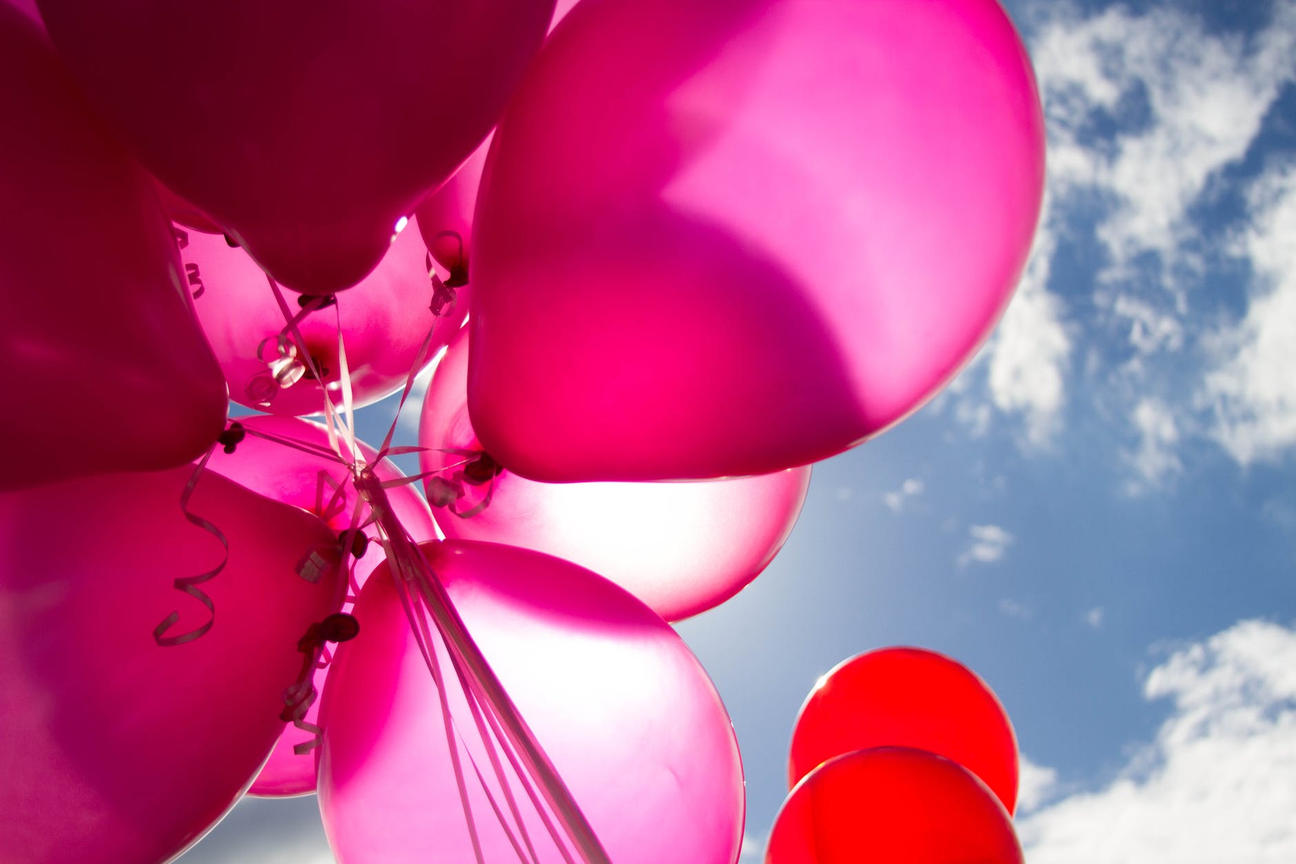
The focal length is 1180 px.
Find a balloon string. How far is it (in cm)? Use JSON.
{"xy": [200, 579], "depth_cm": 70.4}
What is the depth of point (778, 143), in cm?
67.0
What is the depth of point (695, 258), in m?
0.68
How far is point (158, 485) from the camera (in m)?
0.76
